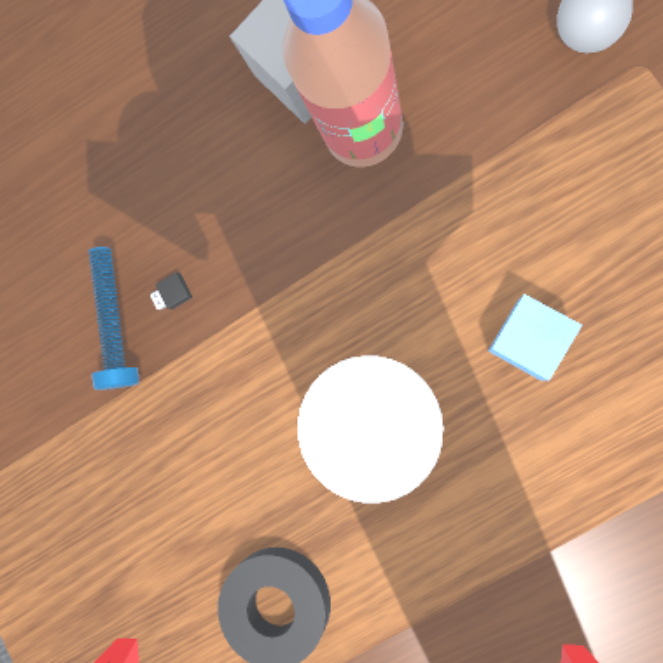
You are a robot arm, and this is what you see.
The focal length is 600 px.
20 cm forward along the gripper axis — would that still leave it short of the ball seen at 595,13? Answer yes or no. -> yes
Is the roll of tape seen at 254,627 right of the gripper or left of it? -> left
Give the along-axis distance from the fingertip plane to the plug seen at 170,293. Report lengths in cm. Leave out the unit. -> 29.7
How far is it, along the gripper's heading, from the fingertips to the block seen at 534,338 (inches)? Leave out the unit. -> 8.8
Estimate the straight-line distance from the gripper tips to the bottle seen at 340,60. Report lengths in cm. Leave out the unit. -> 25.8
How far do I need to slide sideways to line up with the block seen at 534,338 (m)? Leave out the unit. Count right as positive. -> 0.107
